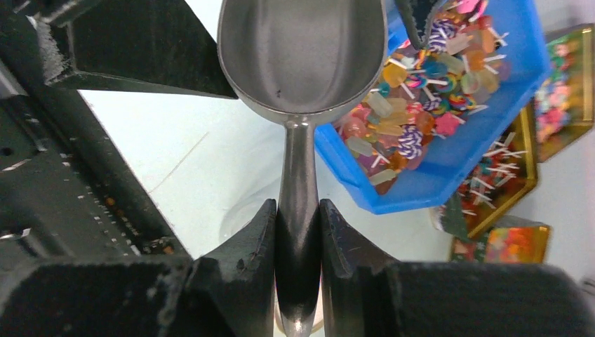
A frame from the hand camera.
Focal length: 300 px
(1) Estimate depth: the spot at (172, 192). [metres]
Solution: approximately 0.277 metres
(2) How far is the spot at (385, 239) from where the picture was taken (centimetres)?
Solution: approximately 40.6 centimetres
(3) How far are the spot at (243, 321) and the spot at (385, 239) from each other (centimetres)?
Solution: approximately 37.1 centimetres
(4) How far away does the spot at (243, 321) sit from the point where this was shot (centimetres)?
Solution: approximately 6.3 centimetres
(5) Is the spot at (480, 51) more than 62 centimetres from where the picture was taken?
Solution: no
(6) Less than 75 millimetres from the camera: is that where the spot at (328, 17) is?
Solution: no
